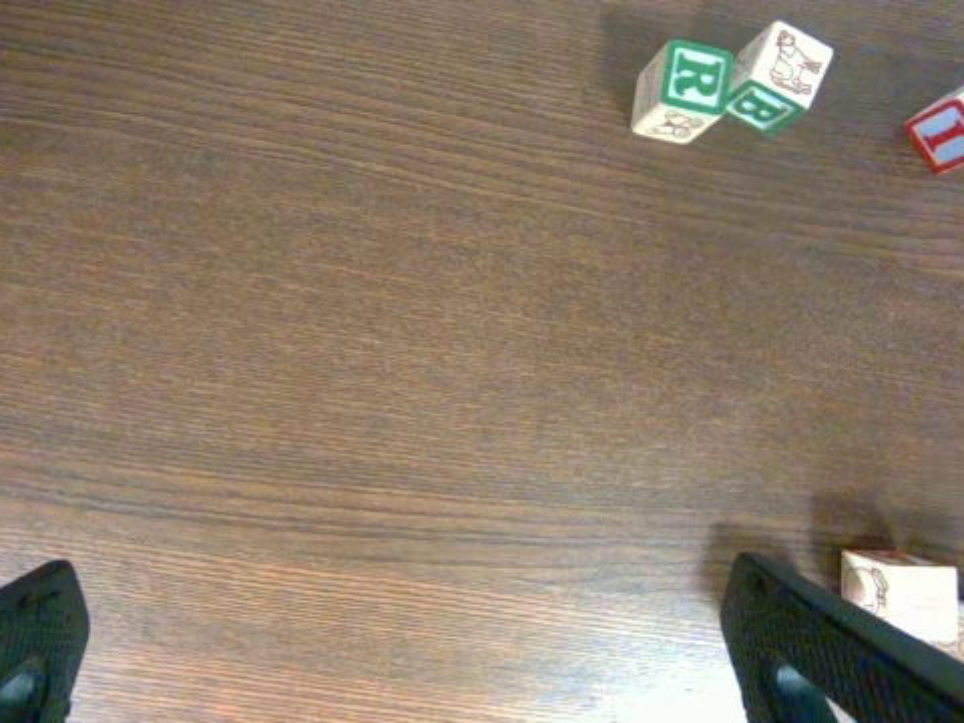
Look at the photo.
**Question:** For alignment with the pale block seen at (896, 583), is a rightward move of the end effector required? True or false?
**Answer:** true

**Question:** Camera distance of the pale block seen at (896, 583) in centimetres? Leave out the unit.
**Answer:** 27

